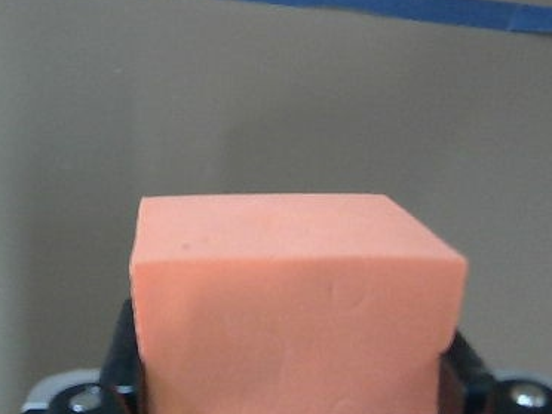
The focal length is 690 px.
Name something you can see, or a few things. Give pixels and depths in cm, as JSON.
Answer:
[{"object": "orange block", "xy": [294, 356], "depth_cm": 12.9}]

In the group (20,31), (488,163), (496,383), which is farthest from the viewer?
(488,163)

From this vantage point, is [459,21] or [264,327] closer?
[264,327]

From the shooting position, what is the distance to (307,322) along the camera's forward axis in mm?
127

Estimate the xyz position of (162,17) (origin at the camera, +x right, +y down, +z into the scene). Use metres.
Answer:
(-0.037, -0.063, 0.225)

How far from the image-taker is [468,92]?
0.788 feet

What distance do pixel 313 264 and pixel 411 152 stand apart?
0.422ft

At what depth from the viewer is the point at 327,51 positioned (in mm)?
232

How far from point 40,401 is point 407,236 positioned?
0.241ft

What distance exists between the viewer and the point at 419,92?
0.239 m

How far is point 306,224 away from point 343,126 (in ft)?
0.329

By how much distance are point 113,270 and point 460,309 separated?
125mm

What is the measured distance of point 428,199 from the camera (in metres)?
0.247

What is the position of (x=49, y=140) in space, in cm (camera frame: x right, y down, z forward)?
(-7.7, -2.3, 23.0)

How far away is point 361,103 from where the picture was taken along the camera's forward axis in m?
0.237

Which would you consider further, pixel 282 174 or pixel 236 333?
pixel 282 174

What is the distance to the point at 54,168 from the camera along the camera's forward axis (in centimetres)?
23.2

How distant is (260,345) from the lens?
0.418ft
